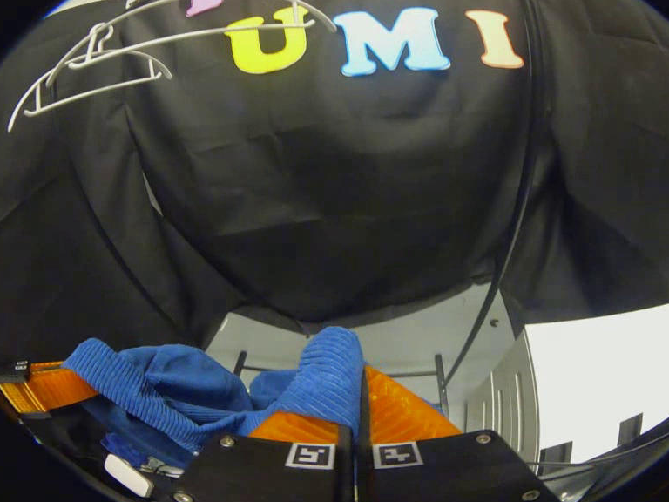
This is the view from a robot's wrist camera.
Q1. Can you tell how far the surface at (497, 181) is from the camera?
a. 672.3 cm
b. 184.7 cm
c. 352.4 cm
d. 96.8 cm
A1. d. 96.8 cm

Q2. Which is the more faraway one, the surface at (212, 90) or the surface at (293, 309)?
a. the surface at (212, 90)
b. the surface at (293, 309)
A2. b. the surface at (293, 309)

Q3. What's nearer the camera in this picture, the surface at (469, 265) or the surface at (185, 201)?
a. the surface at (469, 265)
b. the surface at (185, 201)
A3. b. the surface at (185, 201)

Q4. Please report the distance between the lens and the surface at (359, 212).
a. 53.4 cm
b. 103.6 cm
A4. b. 103.6 cm

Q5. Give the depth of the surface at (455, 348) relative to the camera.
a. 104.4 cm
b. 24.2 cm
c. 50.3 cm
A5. a. 104.4 cm

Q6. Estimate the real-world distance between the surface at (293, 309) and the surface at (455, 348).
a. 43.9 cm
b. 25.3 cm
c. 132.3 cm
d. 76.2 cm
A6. d. 76.2 cm

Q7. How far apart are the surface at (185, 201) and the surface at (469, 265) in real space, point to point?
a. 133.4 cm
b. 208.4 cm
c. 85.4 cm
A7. a. 133.4 cm

